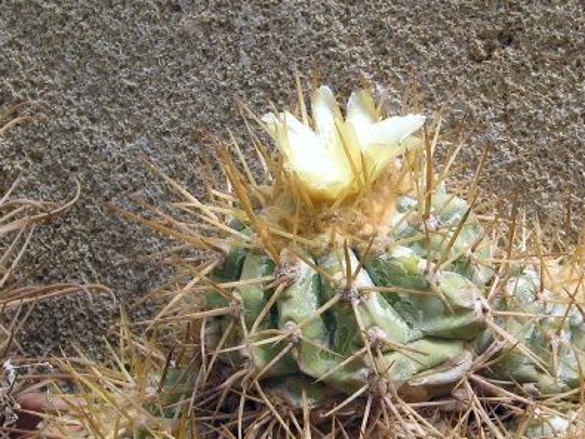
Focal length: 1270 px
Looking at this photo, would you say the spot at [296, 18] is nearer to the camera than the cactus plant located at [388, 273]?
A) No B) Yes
A
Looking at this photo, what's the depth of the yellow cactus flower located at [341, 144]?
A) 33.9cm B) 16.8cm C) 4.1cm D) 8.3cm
A
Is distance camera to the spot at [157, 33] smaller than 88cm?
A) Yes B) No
A
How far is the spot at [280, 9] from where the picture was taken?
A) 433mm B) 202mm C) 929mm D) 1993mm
A
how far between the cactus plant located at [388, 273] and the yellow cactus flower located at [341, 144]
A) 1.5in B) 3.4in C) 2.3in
A
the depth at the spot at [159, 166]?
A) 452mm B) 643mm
A
